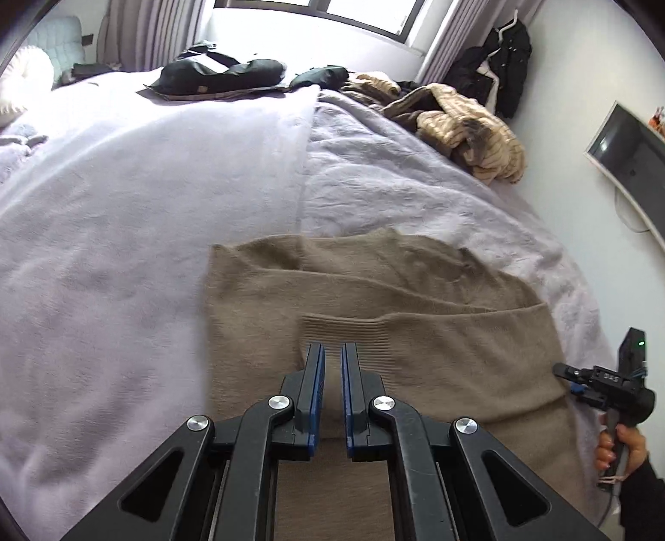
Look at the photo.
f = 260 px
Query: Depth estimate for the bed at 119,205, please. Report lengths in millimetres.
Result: 205
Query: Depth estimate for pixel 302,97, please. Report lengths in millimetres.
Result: 562
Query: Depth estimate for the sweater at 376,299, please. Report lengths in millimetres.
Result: 227
